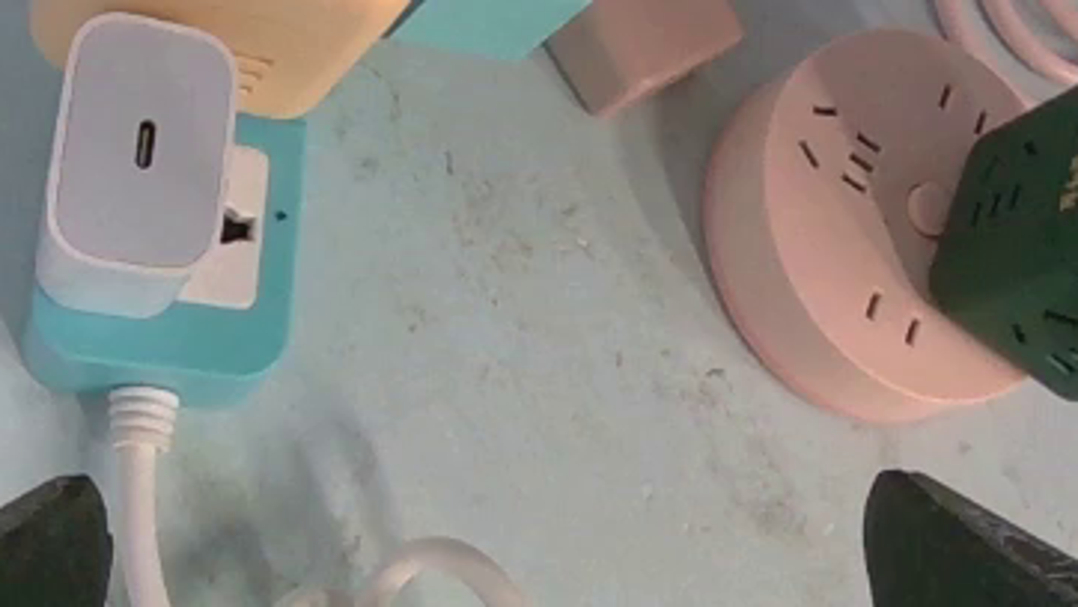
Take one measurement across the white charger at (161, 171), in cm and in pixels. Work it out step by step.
True size ≈ 2.7 cm
Endpoints: (54, 154), (225, 182)
Size in pixels = √((225 - 54)² + (182 - 154)²) = 173 px
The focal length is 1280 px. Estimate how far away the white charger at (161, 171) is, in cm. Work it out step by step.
Distance from the camera = focal length × true size / size in pixels = 1280 × 2.7 / 173 = 20.0 cm
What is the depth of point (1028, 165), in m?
0.297
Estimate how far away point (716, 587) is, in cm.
31.2
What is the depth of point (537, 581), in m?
0.295
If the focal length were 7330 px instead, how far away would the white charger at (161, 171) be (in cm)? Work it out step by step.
Distance from the camera = focal length × true size / size in pixels = 7330 × 2.7 / 173 = 114.4 cm
